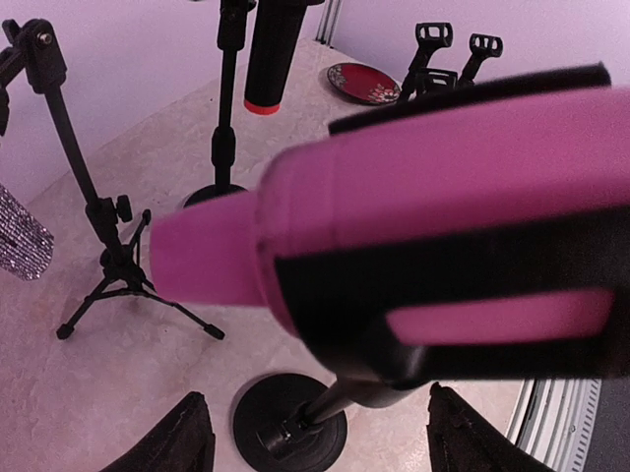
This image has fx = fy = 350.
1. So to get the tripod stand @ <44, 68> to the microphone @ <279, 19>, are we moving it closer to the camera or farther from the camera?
farther
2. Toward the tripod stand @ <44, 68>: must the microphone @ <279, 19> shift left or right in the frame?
left
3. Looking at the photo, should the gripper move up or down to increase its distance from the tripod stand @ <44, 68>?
down
